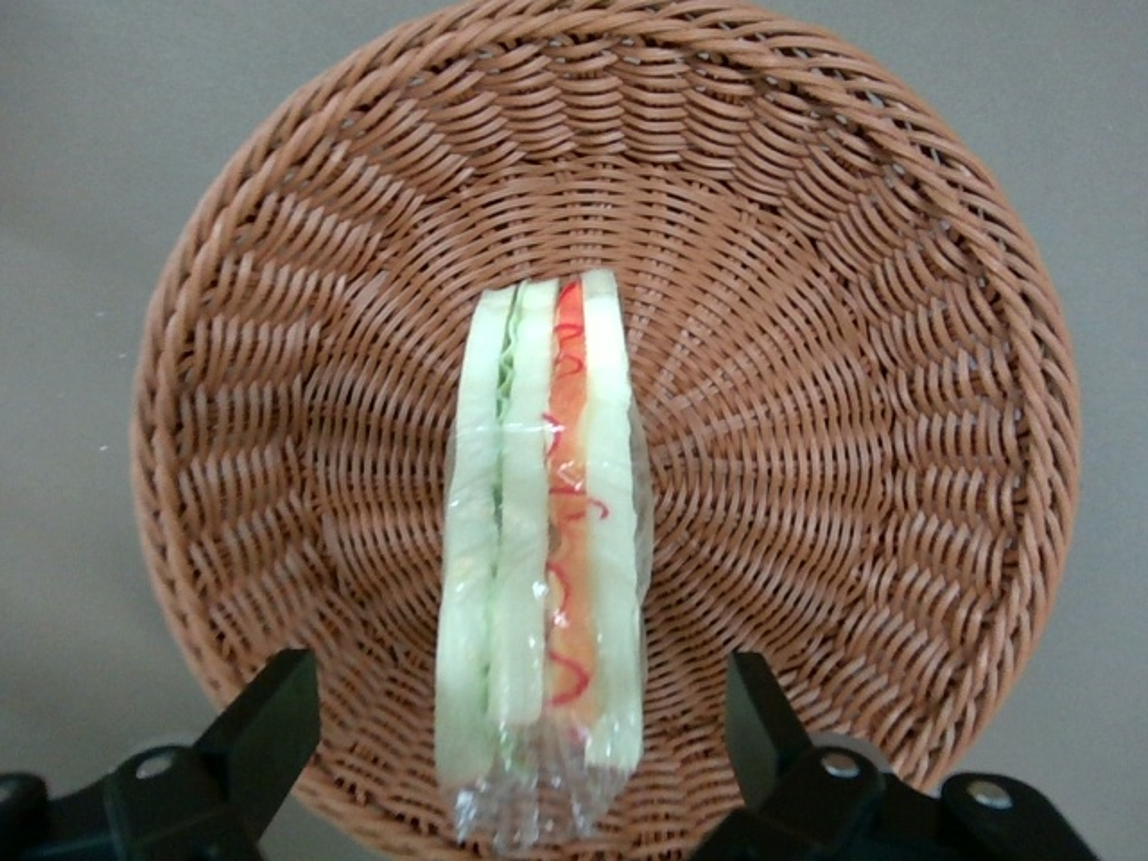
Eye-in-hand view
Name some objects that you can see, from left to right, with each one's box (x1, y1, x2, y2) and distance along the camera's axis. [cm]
1. brown wicker basket: [133, 0, 1078, 859]; 24.5 cm
2. wrapped sandwich: [436, 271, 651, 848]; 16.7 cm

